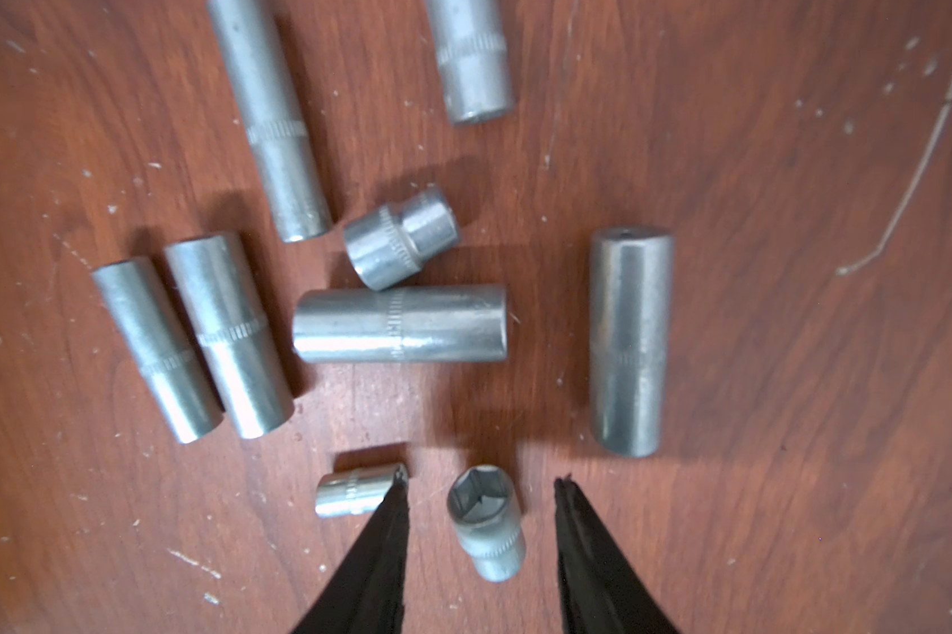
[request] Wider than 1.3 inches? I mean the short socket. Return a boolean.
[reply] false
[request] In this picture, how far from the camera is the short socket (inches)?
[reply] 3.6 inches
